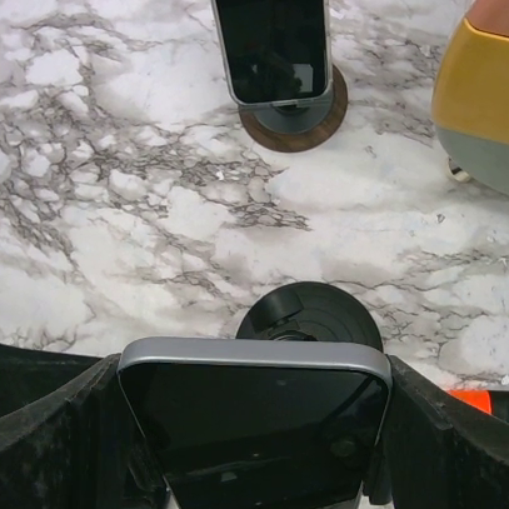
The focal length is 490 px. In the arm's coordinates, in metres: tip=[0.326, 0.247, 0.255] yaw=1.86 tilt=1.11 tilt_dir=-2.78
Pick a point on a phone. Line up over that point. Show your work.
Phone: pixel (275, 46)
Where the gripper would land: (255, 367)
Error right in the picture ~ -0.010 m (measured in the arm's xy plane; from this camera angle, the point appears right of the landing spot)
Error up in the picture ~ 0.232 m
Picture right, in the arm's axes = (cos(yaw), sin(yaw)) = (cos(1.86), sin(1.86)) = (-0.285, 0.958)
Picture up, in the arm's axes = (-sin(yaw), cos(yaw)) = (-0.958, -0.285)
Move = error right * picture right + error up * picture up = -0.010 * (-0.285, 0.958) + 0.232 * (-0.958, -0.285) = (-0.219, -0.076) m
New position = tip + move = (0.326, 0.247) + (-0.219, -0.076) = (0.107, 0.171) m
Distance to move = sqrt((-0.219)**2 + (-0.076)**2) = 0.232 m
Already lined up (within 0.02 m)? 0.232 >= 0.02, so no
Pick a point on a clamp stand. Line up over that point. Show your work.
Clamp stand: pixel (294, 128)
Where the gripper would land: (255, 367)
Error right in the picture ~ -0.007 m (measured in the arm's xy plane; from this camera angle, the point appears right of the landing spot)
Error up in the picture ~ 0.222 m
Picture right, in the arm's axes = (cos(yaw), sin(yaw)) = (cos(1.86), sin(1.86)) = (-0.285, 0.958)
Picture up, in the arm's axes = (-sin(yaw), cos(yaw)) = (-0.958, -0.285)
Move = error right * picture right + error up * picture up = -0.007 * (-0.285, 0.958) + 0.222 * (-0.958, -0.285) = (-0.211, -0.070) m
New position = tip + move = (0.326, 0.247) + (-0.211, -0.070) = (0.115, 0.177) m
Distance to move = sqrt((-0.211)**2 + (-0.070)**2) = 0.222 m
Already lined up (within 0.02 m)? 0.222 >= 0.02, so no
